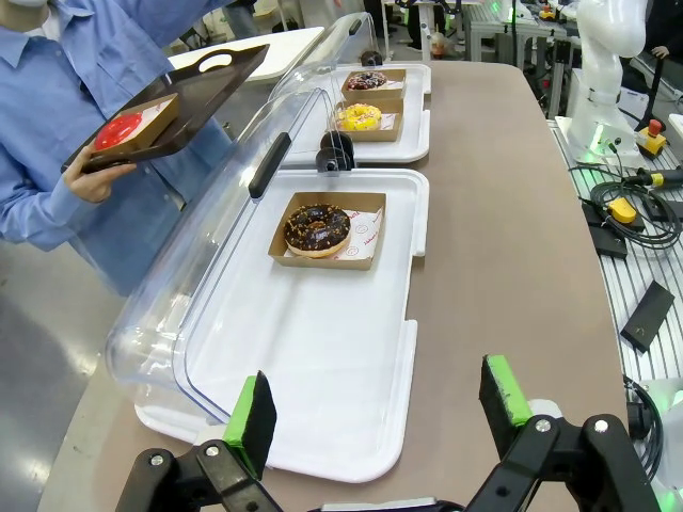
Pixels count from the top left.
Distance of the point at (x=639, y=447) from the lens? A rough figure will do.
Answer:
37 centimetres
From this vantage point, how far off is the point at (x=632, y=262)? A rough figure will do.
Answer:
60 centimetres
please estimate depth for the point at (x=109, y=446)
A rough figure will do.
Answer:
37 centimetres
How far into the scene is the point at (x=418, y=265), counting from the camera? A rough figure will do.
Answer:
50 centimetres
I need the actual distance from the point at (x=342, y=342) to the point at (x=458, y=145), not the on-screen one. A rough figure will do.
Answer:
44 centimetres
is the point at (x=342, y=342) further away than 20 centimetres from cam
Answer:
yes
